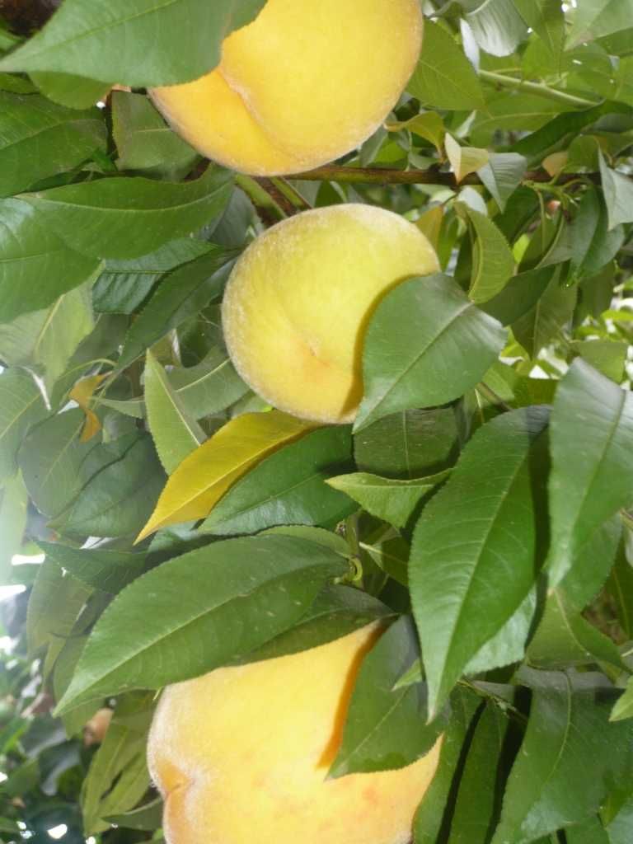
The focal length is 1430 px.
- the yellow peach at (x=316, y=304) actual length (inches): 3
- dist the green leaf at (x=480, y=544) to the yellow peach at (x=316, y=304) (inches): 4
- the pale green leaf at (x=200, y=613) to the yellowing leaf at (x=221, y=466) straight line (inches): 3
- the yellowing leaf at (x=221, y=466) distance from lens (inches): 20
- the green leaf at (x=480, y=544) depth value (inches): 16
